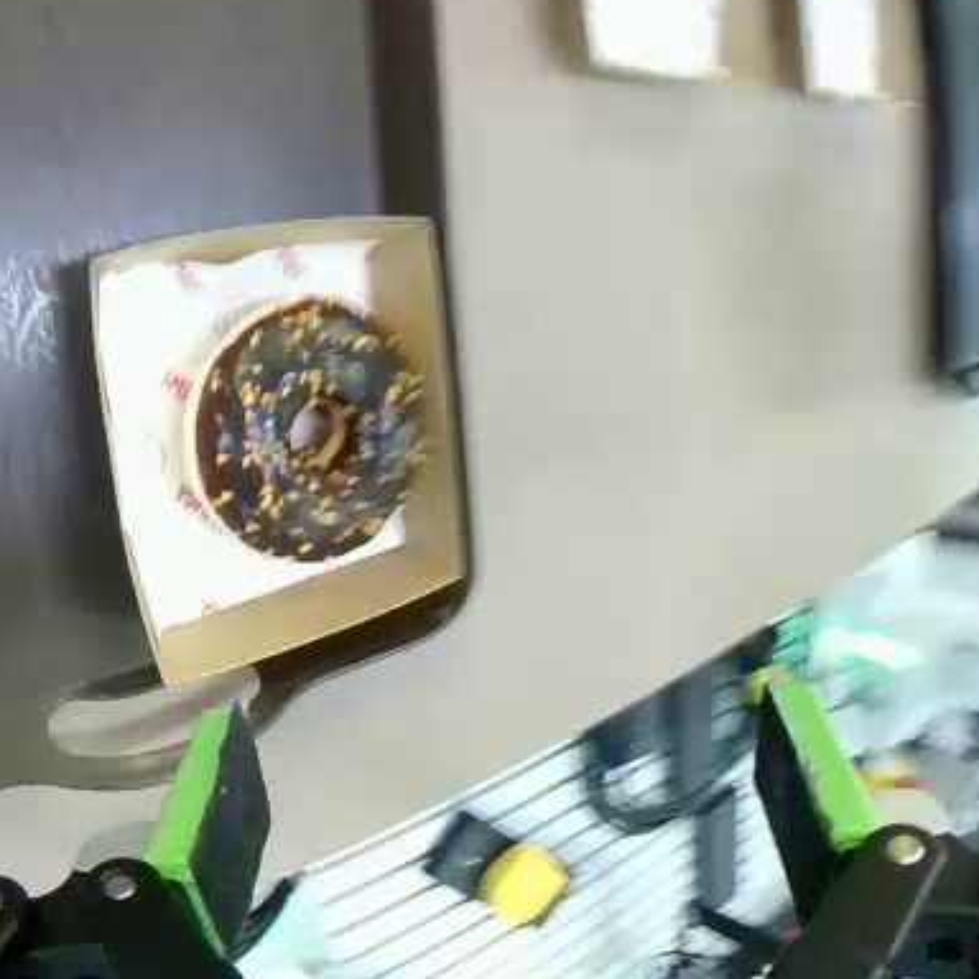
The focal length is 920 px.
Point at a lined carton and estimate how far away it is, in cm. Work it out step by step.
Position in the image: (421, 554)
Edges: (256, 228), (310, 643)
Apparent size = sqrt((310 - 256)^2 + (643 - 228)^2) = 418 px
Actual size: about 15.1 cm
Depth = focal length * actual size / apparent size = 920 * 15.1 / 418 = 33.2 cm
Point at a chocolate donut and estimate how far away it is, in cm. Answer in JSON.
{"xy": [309, 432], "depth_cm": 31.3}
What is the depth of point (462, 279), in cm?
39.4
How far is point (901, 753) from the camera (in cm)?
100.8
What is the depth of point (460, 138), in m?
0.383
